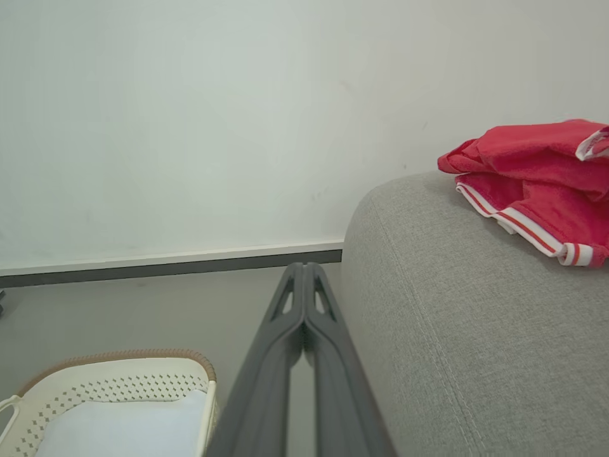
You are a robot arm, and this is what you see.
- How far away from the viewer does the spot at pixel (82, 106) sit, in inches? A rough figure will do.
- 25 inches.
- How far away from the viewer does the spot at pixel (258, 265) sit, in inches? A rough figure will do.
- 33 inches.
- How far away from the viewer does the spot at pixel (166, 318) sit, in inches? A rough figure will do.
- 28 inches.
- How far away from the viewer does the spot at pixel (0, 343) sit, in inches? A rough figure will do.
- 27 inches.
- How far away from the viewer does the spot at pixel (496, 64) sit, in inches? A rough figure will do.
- 23 inches.
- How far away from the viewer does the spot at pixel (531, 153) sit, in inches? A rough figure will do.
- 11 inches.
